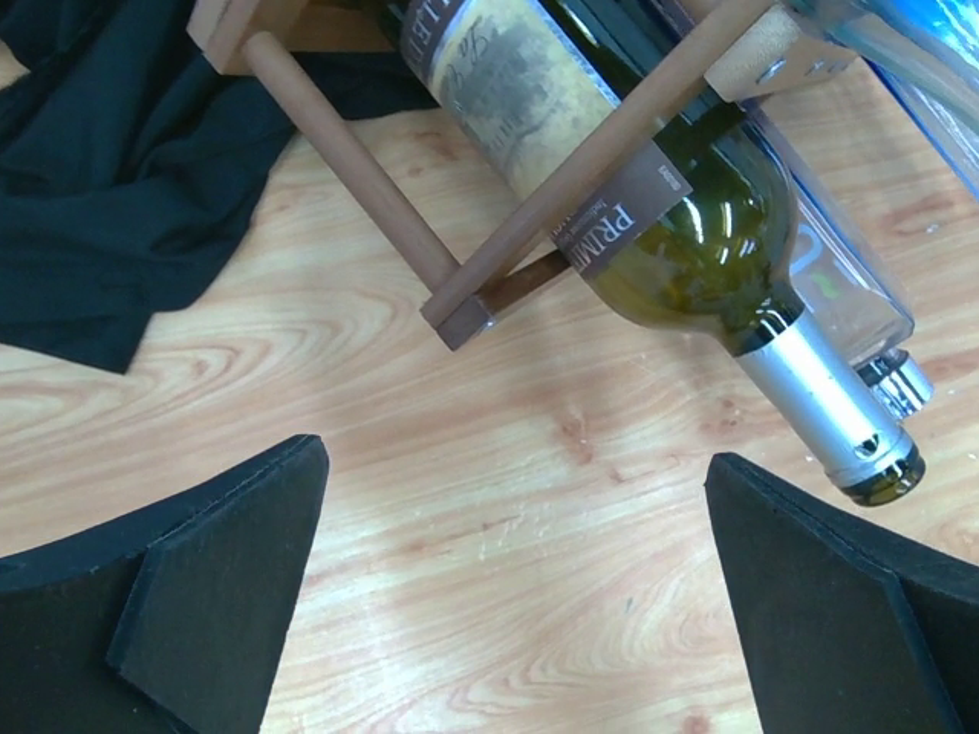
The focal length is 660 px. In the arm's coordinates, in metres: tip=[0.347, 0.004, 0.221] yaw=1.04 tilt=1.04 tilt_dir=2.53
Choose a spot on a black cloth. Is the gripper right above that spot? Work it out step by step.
Black cloth: pixel (106, 167)
Where the gripper would land: (468, 469)
Offset right in the image ≈ -0.172 m
Offset up in the image ≈ 0.132 m
Image right, in the arm's axes = (cos(yaw), sin(yaw)) = (cos(1.04), sin(1.04)) = (0.506, 0.862)
Image up, in the arm's axes = (-sin(yaw), cos(yaw)) = (-0.862, 0.506)
Move = offset right × image right + offset up × image up = -0.172 × (0.506, 0.862) + 0.132 × (-0.862, 0.506) = (-0.201, -0.081) m
Target = tip + move = (0.347, 0.004) + (-0.201, -0.081) = (0.146, -0.077) m
Length of the move = √((-0.201)² + (-0.081)²) = 0.217 m
Lined up (within 0.02 m)? 0.217 ≥ 0.02, so no
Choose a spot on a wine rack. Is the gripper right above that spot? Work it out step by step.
Wine rack: pixel (754, 61)
Where the gripper would land: (468, 469)
Offset right in the image ≈ 0.049 m
Offset up in the image ≈ 0.084 m
Image right, in the arm's axes = (cos(yaw), sin(yaw)) = (cos(1.04), sin(1.04)) = (0.506, 0.862)
Image up, in the arm's axes = (-sin(yaw), cos(yaw)) = (-0.862, 0.506)
Move = offset right × image right + offset up × image up = 0.049 × (0.506, 0.862) + 0.084 × (-0.862, 0.506) = (-0.048, 0.085) m
Target = tip + move = (0.347, 0.004) + (-0.048, 0.085) = (0.299, 0.089) m
Length of the move = √((-0.048)² + 0.085²) = 0.098 m
Lined up (within 0.02 m)? 0.098 ≥ 0.02, so no
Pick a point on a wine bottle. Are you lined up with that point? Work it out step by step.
Wine bottle: pixel (673, 240)
Where the gripper would land: (468, 469)
Offset right in the image ≈ 0.052 m
Offset up in the image ≈ 0.066 m
Image right, in the arm's axes = (cos(yaw), sin(yaw)) = (cos(1.04), sin(1.04)) = (0.506, 0.862)
Image up, in the arm's axes = (-sin(yaw), cos(yaw)) = (-0.862, 0.506)
Move = offset right × image right + offset up × image up = 0.052 × (0.506, 0.862) + 0.066 × (-0.862, 0.506) = (-0.031, 0.078) m
Target = tip + move = (0.347, 0.004) + (-0.031, 0.078) = (0.316, 0.082) m
Length of the move = √((-0.031)² + 0.078²) = 0.084 m
Lined up (within 0.02 m)? 0.084 ≥ 0.02, so no
